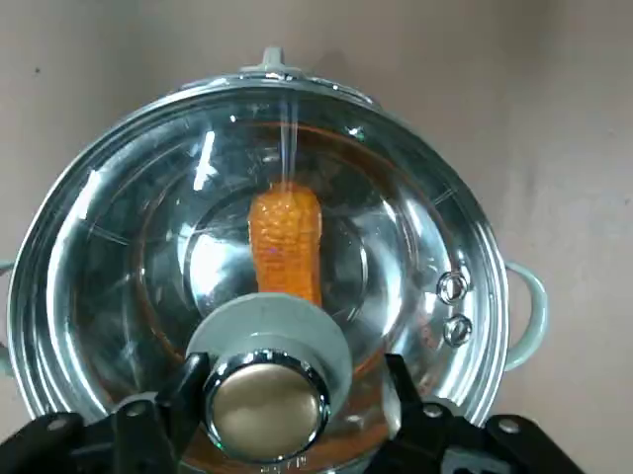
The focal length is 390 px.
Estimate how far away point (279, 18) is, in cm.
28.1
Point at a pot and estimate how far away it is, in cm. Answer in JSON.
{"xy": [136, 251], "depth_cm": 23.0}
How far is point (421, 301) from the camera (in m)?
0.233
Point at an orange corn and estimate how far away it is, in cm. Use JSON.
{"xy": [284, 216], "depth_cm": 22.3}
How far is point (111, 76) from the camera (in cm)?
28.2
